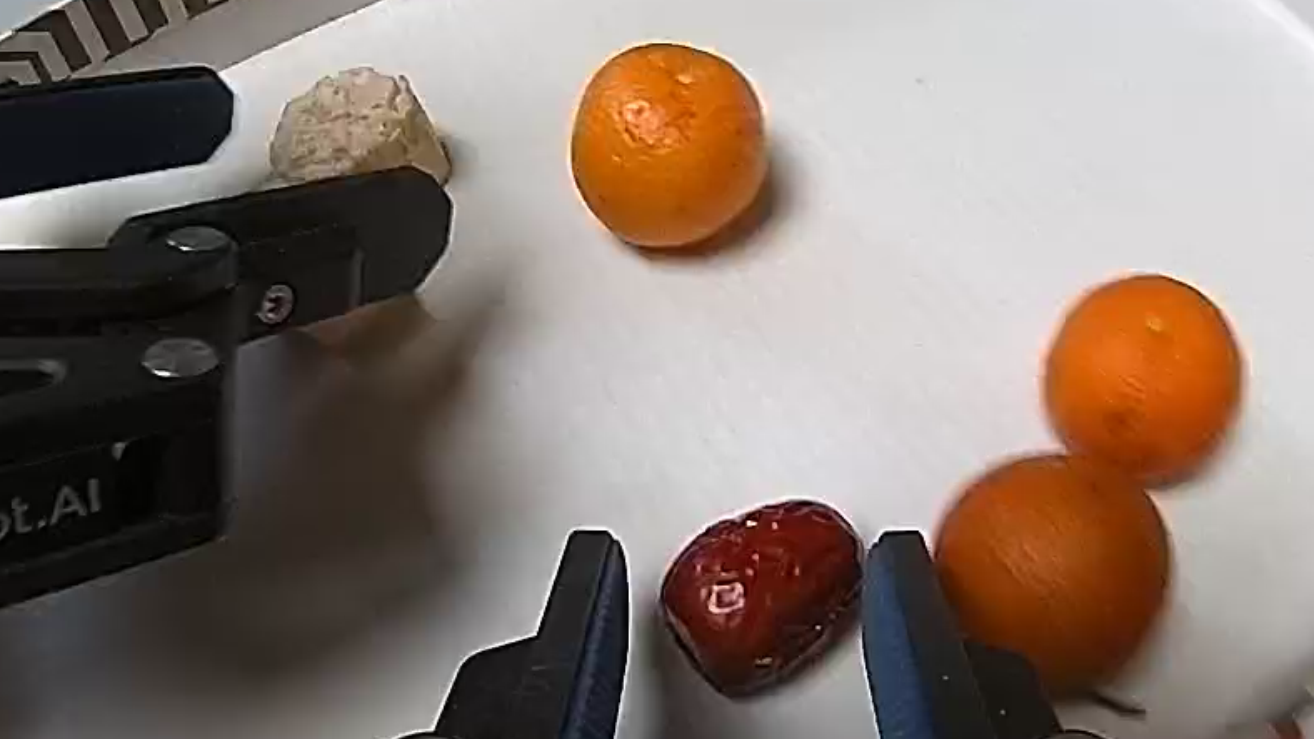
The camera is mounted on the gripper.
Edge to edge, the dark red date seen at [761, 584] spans 2.6 cm.
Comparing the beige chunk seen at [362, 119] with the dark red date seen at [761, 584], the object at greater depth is the beige chunk.
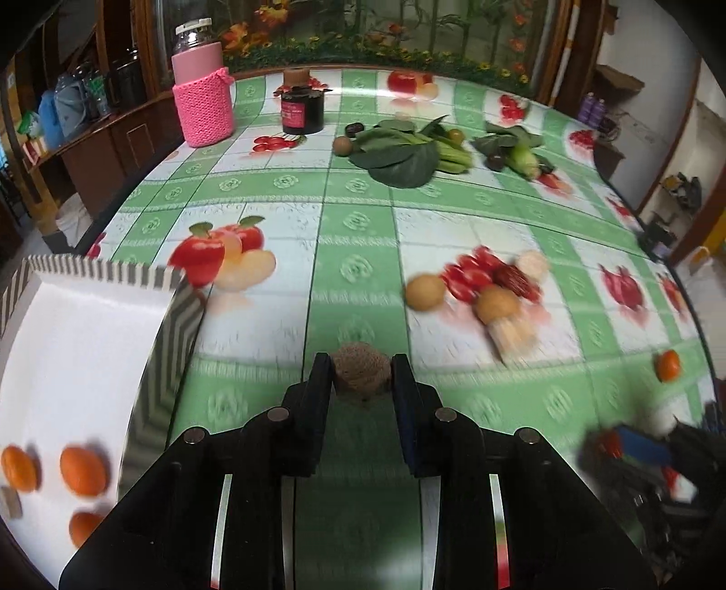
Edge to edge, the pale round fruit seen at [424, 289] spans 2.3 cm.
